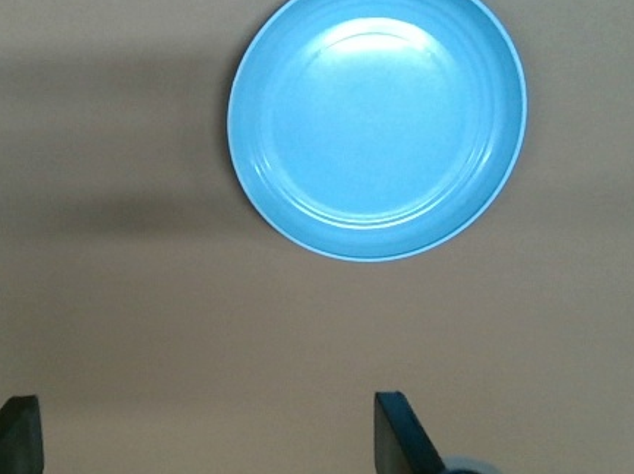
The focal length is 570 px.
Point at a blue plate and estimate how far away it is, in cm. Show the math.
Pixel: (378, 113)
Endpoints: (229, 114), (526, 114)
Size in pixels = 526 - 229 = 297 px
Actual size: about 19.6 cm
Distance = focal length * actual size / size in pixels = 570 * 19.6 / 297 = 37.6 cm
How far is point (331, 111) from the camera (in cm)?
39.4
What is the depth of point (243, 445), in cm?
49.1
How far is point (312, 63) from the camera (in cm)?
38.3
